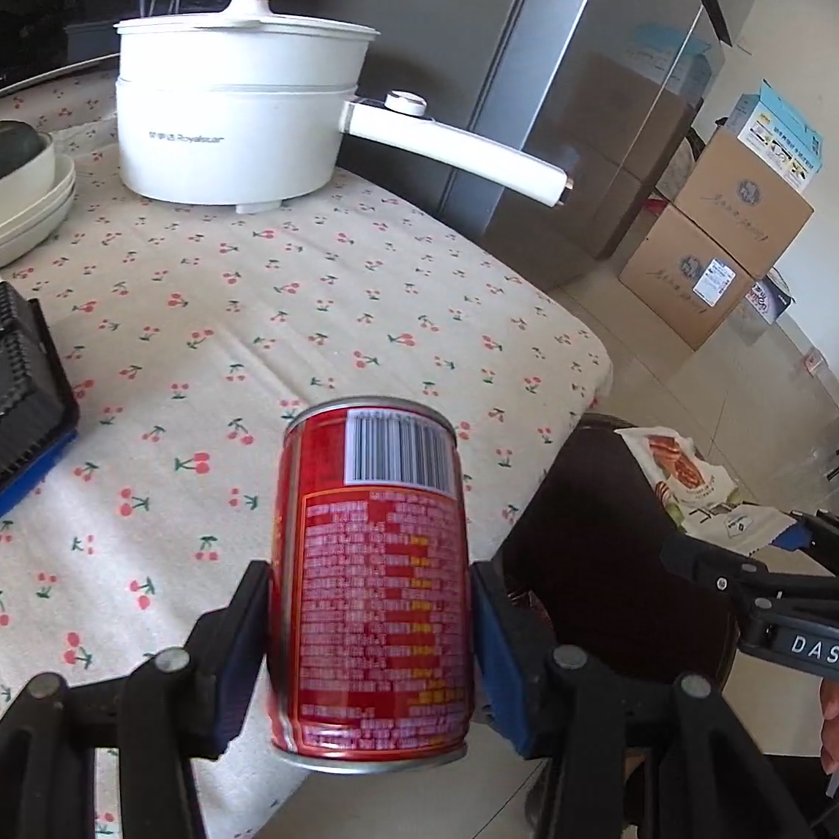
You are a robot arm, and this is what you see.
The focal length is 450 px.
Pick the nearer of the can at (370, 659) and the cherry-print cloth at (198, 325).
The can.
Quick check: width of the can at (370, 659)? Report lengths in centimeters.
It's about 4.5 centimeters across.
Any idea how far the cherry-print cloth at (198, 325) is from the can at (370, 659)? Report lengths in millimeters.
My estimate is 231 millimeters.
